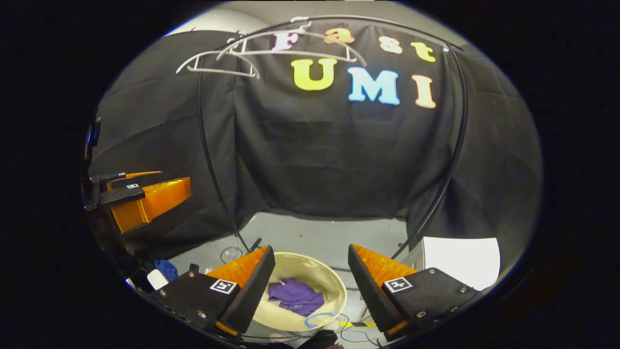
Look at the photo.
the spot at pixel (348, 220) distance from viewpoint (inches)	48.1
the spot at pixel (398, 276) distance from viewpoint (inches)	3.0
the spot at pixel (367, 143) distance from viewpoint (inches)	36.7
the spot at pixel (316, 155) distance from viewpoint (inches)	40.4
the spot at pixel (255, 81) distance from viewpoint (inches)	34.2
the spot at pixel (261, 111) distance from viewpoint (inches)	37.7
